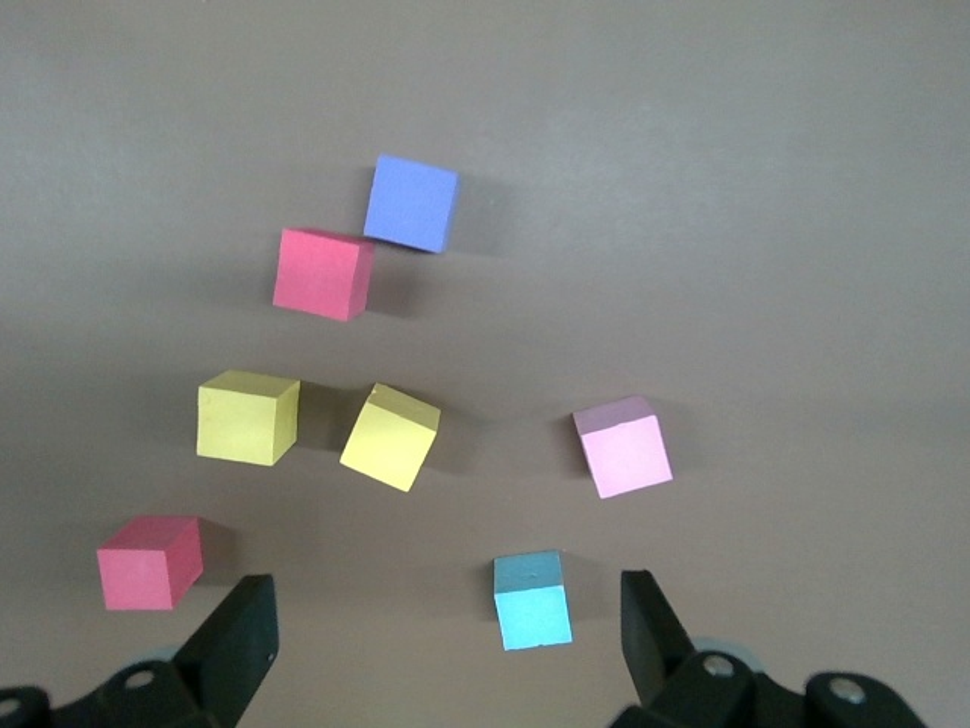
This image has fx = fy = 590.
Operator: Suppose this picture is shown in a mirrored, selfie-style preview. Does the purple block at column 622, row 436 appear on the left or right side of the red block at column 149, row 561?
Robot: Left.
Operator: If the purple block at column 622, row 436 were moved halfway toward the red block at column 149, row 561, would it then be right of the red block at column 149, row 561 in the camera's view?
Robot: Yes.
